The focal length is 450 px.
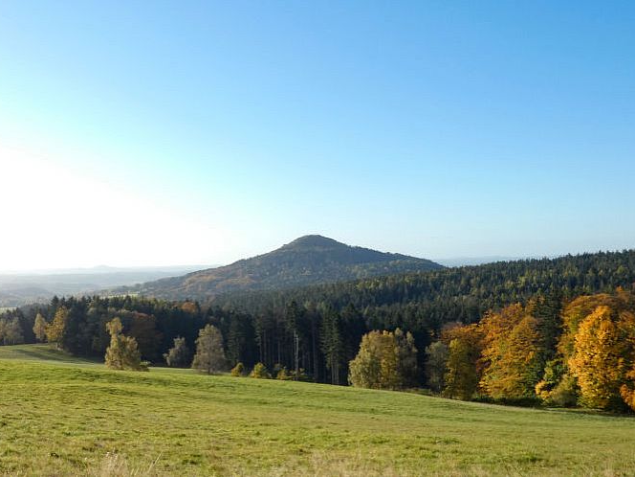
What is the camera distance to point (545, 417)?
43.3 meters

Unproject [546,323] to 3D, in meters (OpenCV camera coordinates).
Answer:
(36.24, 13.44, 73.13)

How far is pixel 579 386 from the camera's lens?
61.4 m

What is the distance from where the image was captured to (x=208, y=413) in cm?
2735

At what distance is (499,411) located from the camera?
4620 cm

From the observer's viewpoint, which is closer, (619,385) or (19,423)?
(19,423)

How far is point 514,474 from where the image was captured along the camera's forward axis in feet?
49.6

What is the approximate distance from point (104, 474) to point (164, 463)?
4157 mm

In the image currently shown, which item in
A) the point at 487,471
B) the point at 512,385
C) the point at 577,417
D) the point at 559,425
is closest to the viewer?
the point at 487,471

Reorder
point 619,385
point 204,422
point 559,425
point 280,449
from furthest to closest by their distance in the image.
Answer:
point 619,385 → point 559,425 → point 204,422 → point 280,449

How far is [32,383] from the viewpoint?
32.1 m

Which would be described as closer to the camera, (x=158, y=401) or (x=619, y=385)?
(x=158, y=401)

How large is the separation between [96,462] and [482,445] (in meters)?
16.5

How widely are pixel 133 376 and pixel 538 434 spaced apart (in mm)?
34482

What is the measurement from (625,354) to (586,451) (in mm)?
43980

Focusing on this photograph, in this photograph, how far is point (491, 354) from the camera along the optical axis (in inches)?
3169

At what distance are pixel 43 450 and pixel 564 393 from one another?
64137 mm

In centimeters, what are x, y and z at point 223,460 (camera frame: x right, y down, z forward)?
(-338, 791, 1604)

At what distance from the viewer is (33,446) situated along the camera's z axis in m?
15.1

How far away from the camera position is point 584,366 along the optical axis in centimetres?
5834

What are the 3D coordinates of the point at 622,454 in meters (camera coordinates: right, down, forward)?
(13.90, 9.87, 21.21)

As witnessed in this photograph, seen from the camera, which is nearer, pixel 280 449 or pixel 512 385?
pixel 280 449

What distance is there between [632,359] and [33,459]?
213ft
